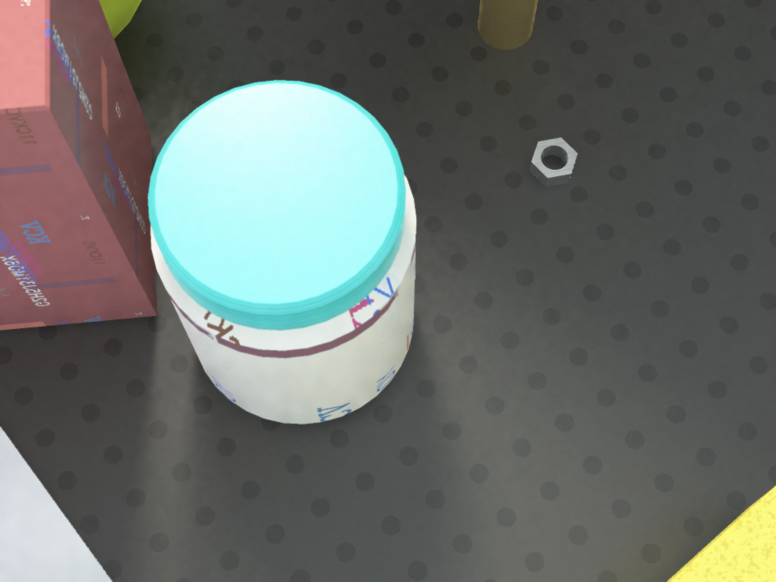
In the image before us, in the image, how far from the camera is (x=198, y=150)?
1.016 ft

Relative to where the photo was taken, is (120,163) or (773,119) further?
(773,119)

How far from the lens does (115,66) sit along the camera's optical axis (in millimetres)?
358

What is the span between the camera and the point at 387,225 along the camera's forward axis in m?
0.30

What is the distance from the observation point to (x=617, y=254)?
0.40 metres

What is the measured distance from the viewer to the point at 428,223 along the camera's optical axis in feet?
1.33

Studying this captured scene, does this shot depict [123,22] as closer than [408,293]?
No

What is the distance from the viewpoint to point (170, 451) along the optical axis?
380 millimetres

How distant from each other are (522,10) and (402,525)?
163 mm

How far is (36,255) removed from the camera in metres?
0.34

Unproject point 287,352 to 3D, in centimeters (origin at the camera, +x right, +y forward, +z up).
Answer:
(-2.4, 31.5, -1.5)

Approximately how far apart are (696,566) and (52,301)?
0.19 m

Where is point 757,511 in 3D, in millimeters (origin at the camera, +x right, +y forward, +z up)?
(95, 333, -56)

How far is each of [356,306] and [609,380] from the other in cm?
10.7

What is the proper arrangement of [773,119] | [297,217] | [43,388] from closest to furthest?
[297,217] → [43,388] → [773,119]

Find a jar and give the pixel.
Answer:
(287, 248)

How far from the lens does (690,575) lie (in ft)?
1.07

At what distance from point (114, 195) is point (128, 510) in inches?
3.74
